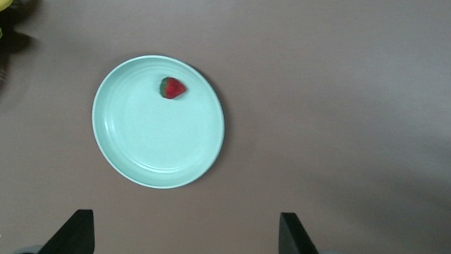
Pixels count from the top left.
Would it be a mistake to say the plate @ (161, 142) is smaller than the red strawberry @ (170, 89)?
Yes.
Is it a mistake to try to cover the plate @ (161, 142) with a cloth cut exactly to the outline of the red strawberry @ (170, 89)?
Yes.
